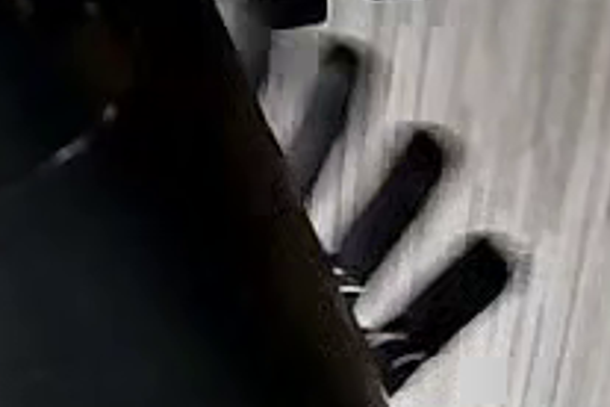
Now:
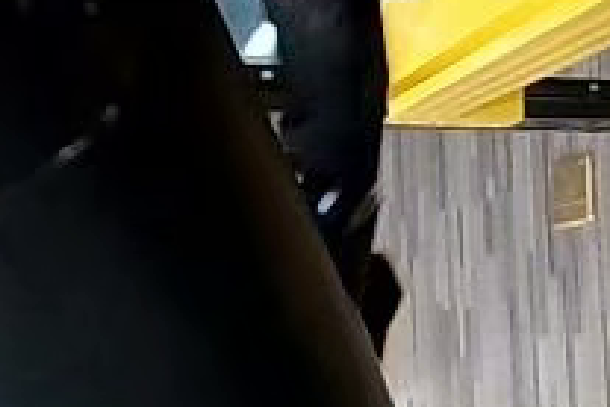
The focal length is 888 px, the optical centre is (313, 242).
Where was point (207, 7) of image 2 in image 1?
on the gripper
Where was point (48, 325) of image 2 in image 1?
on the gripper
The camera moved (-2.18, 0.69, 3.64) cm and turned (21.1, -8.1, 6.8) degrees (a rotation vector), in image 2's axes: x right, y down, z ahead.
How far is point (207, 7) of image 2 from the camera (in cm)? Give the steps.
Match in image 1: it moves with the camera, so can't triangulate
Depth ≈ 6.1 cm
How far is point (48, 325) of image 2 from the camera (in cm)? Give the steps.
Match in image 1: it moves with the camera, so can't triangulate
Depth ≈ 5.8 cm
